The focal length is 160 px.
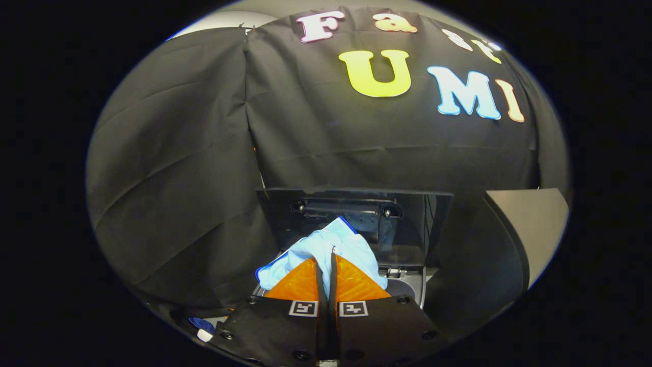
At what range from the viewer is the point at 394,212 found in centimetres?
24.4

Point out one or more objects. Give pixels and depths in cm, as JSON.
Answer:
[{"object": "grey washing machine", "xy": [407, 285], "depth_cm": 24.9}]

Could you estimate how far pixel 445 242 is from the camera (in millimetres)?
805

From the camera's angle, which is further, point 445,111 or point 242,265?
point 242,265

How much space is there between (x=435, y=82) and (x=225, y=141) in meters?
0.99

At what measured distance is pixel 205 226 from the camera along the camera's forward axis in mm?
525

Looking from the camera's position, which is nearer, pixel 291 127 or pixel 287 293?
pixel 287 293

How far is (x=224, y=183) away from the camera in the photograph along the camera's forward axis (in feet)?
1.93

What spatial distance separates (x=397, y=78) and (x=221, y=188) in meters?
0.95

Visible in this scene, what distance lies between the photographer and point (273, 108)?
24.34 inches

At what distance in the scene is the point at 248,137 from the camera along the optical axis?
639 millimetres

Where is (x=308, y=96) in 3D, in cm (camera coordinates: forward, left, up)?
(62.1, 9.9, 45.6)

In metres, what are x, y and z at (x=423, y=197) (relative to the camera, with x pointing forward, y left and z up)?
(0.220, -0.140, -0.020)

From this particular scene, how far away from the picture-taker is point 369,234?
27.9cm

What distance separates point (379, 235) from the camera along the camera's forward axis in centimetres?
27.6

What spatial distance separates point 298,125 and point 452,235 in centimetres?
112.9

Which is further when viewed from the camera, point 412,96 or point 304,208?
point 412,96

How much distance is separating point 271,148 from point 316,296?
0.71m
